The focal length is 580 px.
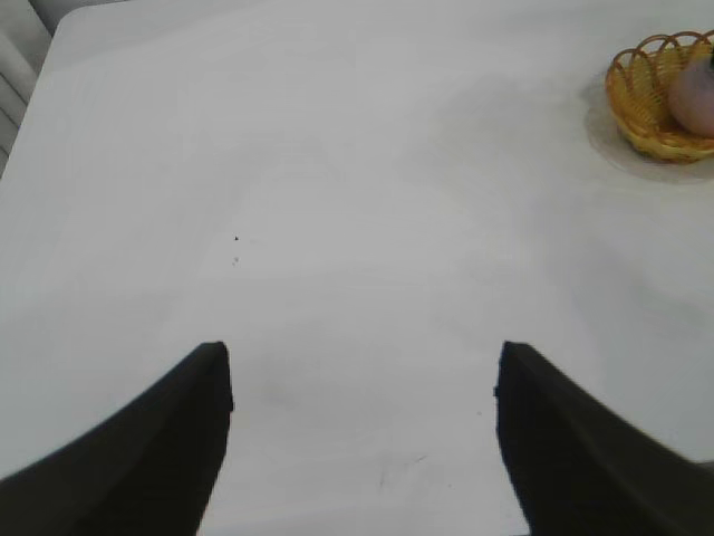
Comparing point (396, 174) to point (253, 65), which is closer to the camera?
point (396, 174)

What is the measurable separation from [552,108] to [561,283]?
194 millimetres

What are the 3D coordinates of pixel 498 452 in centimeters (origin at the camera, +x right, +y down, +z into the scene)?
(8.3, 12.4, 36.0)

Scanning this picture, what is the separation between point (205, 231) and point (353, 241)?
0.123m

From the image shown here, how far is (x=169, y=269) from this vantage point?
455mm

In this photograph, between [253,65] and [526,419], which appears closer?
[526,419]

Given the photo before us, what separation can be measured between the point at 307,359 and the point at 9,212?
302 millimetres

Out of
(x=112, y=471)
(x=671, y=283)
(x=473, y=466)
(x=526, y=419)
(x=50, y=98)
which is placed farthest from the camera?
(x=50, y=98)

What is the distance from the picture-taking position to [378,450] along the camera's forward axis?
0.365m

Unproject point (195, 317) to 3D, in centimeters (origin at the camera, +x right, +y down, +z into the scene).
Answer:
(-12.5, 4.8, 42.8)

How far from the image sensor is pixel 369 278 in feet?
1.445

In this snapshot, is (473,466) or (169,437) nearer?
(169,437)

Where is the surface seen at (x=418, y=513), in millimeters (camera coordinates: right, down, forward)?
(33, 154, 343)

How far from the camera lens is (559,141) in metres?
0.514

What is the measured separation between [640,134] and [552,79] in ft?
0.391

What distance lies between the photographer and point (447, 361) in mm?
397

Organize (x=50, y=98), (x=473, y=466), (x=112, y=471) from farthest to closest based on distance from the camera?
1. (x=50, y=98)
2. (x=473, y=466)
3. (x=112, y=471)

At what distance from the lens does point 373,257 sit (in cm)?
45.2

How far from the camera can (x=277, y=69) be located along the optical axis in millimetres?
594

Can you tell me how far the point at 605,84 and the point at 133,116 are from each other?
1.443 feet

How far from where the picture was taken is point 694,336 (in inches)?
15.69

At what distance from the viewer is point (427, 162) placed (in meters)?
0.508

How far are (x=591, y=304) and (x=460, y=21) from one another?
14.15 inches
